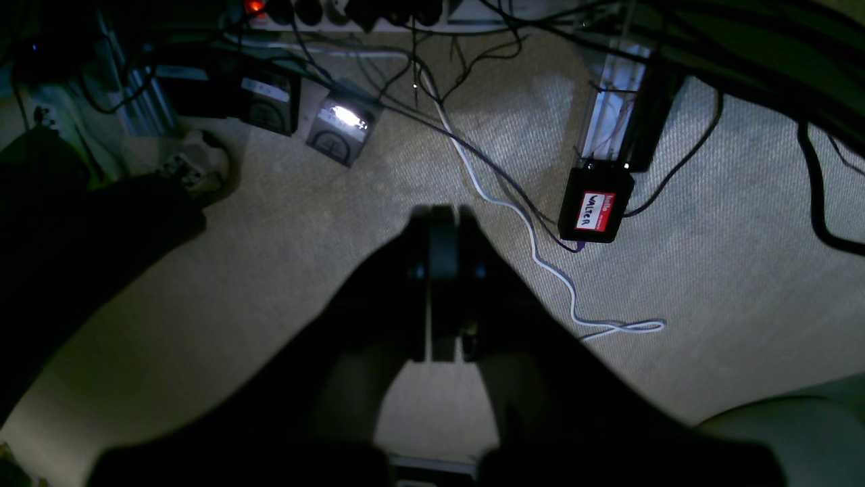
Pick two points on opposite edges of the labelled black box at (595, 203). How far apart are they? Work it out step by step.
Real size ≈ 13.2 cm
Edges: (587, 241), (605, 164)
Size in pixels = √((605 − 587)² + (241 − 164)²) = 79 px
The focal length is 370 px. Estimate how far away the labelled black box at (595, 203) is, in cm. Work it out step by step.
Depth = focal length × real size ÷ size in pixels = 370 × 13.2 ÷ 79 = 61.8 cm
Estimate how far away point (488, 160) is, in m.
0.66
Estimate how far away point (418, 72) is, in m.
0.59
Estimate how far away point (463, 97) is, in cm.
60.1
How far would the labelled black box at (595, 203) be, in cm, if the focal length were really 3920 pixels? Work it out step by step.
Depth = focal length × real size ÷ size in pixels = 3920 × 13.2 ÷ 79 = 655.0 cm
